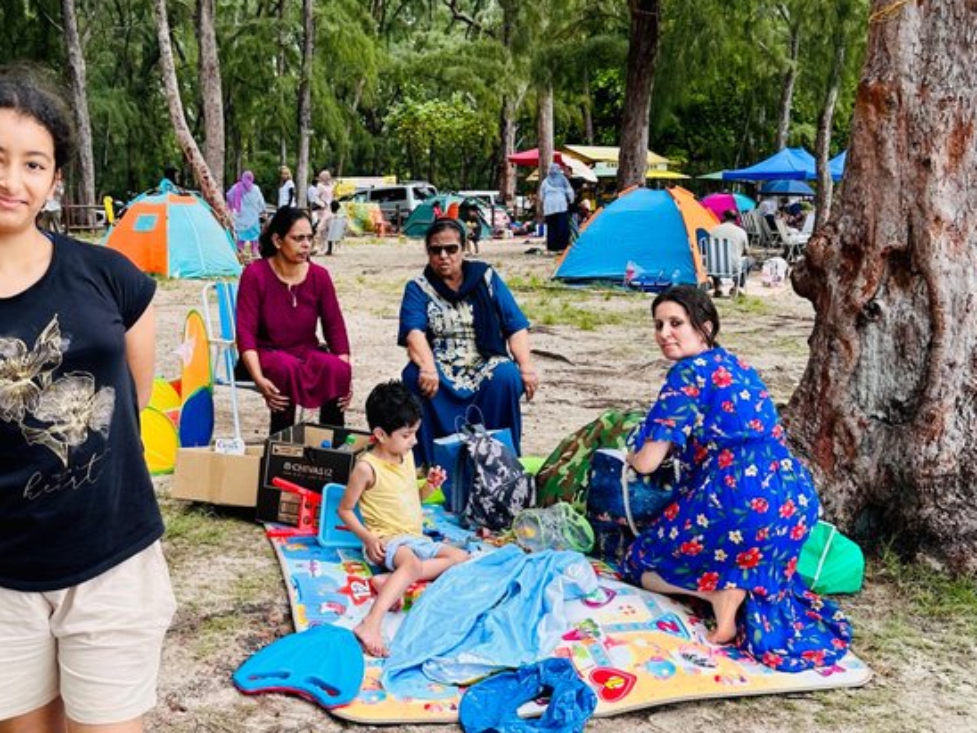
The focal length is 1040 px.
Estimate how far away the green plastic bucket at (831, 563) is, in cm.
364.3
